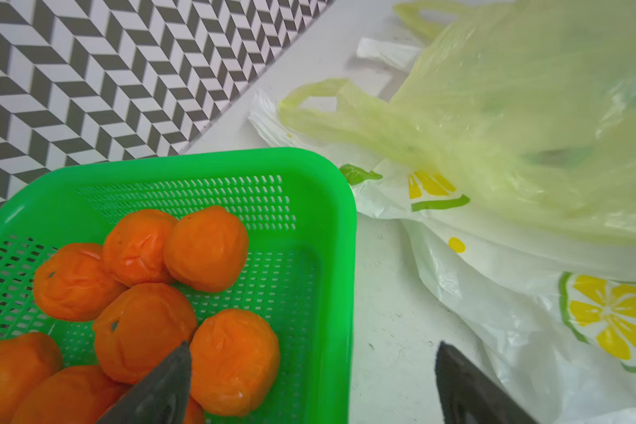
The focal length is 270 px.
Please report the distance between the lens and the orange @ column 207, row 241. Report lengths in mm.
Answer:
229 millimetres
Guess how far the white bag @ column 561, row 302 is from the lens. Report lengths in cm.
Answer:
16.3 centimetres
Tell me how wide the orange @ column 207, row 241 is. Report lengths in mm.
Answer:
68 millimetres
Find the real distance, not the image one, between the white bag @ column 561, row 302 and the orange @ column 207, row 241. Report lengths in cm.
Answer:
24.2 centimetres
